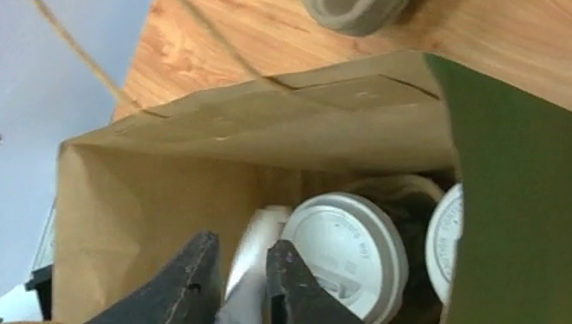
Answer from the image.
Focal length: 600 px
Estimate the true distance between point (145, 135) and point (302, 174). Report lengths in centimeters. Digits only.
15.4
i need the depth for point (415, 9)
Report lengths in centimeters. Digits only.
49.1
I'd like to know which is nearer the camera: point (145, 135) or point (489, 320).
point (489, 320)
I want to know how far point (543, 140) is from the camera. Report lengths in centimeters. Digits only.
22.2
